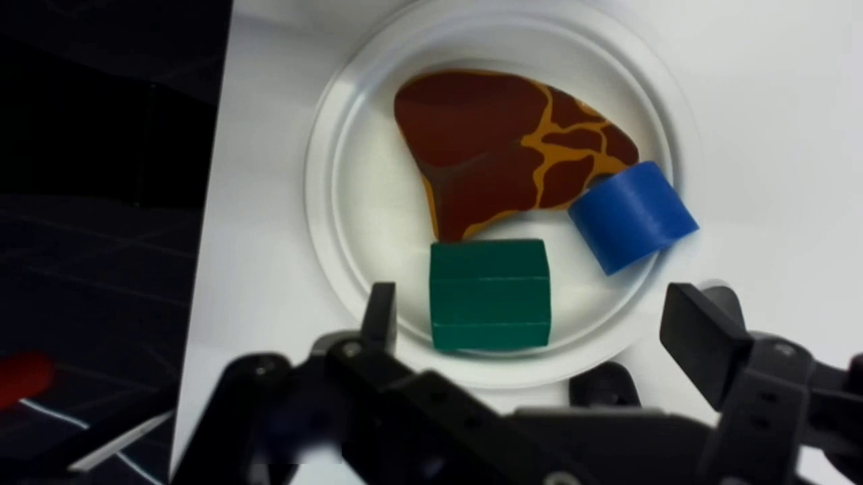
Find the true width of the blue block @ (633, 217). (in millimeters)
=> 35 millimeters
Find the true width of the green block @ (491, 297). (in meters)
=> 0.040 meters
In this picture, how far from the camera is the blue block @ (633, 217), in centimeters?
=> 17.0 centimeters
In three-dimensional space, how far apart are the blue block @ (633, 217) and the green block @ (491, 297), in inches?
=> 2.2 inches
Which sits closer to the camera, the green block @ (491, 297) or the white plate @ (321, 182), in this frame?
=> the green block
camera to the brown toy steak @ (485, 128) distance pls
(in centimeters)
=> 18.6 centimeters
